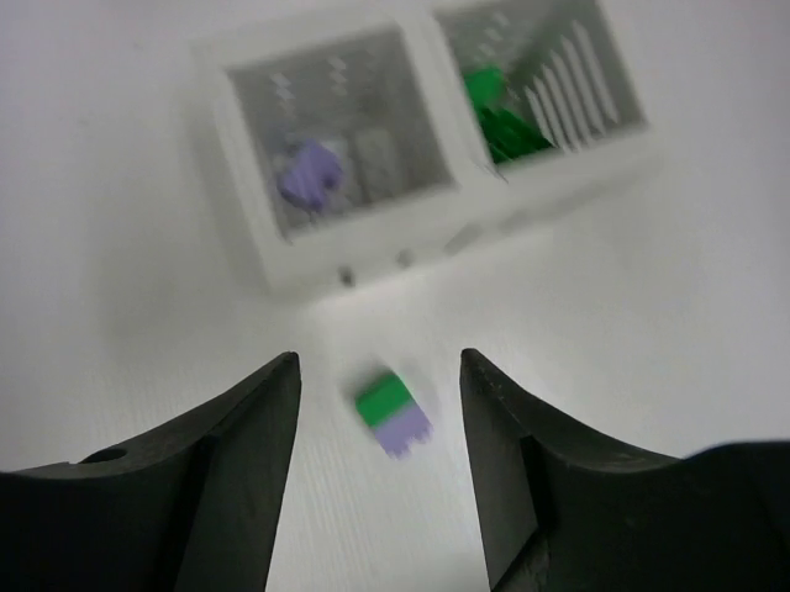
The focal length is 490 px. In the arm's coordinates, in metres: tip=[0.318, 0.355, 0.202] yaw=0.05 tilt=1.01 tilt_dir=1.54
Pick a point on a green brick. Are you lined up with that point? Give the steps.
Green brick: at (385, 397)
Going straight down, the gripper lands at: (358, 364)
Gap right in the image ~ 0.015 m
Gap up in the image ~ -0.020 m
Image right, in the arm's axes = (cos(yaw), sin(yaw)) = (cos(0.05), sin(0.05)) = (0.999, 0.050)
Image up, in the arm's axes = (-sin(yaw), cos(yaw)) = (-0.050, 0.999)
Move = gap right * image right + gap up * image up = 0.015 * (0.999, 0.050) + (-0.020) * (-0.050, 0.999) = (0.016, -0.019) m
Goal = tip + move = (0.318, 0.355) + (0.016, -0.019) = (0.334, 0.336) m
Length of the move = sqrt(0.016**2 + (-0.019)**2) = 0.025 m
Lined up (within 0.02 m)? 0.025 >= 0.02, so no
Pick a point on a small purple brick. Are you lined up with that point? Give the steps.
Small purple brick: at (314, 173)
Going straight down, the gripper lands at: (358, 364)
Gap right in the image ~ -0.027 m
Gap up in the image ~ 0.105 m
Image right, in the arm's axes = (cos(yaw), sin(yaw)) = (cos(0.05), sin(0.05)) = (0.999, 0.050)
Image up, in the arm's axes = (-sin(yaw), cos(yaw)) = (-0.050, 0.999)
Move = gap right * image right + gap up * image up = -0.027 * (0.999, 0.050) + 0.105 * (-0.050, 0.999) = (-0.032, 0.104) m
Goal = tip + move = (0.318, 0.355) + (-0.032, 0.104) = (0.286, 0.459) m
Length of the move = sqrt((-0.032)**2 + 0.104**2) = 0.109 m
Lined up (within 0.02 m)? 0.109 >= 0.02, so no
